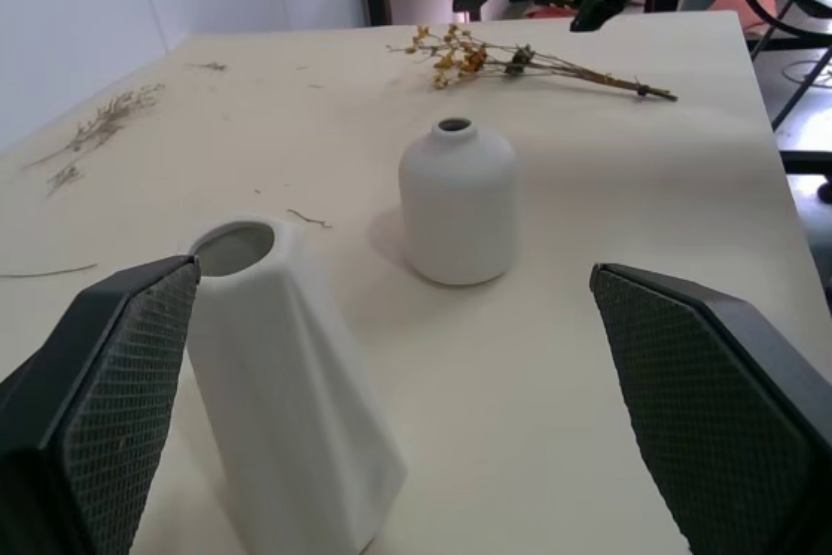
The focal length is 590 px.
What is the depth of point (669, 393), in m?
0.08
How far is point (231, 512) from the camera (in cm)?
26.3
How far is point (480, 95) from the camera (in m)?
0.62
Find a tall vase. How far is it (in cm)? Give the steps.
Position in the image: (314, 469)
Edges: (209, 413), (363, 369)
Apparent span = √((363 - 209)² + (413 - 369)²) = 160 px
True span ≈ 5.8 cm
Depth = focal length × true span / apparent span = 590 × 5.8 / 160 = 21.4 cm
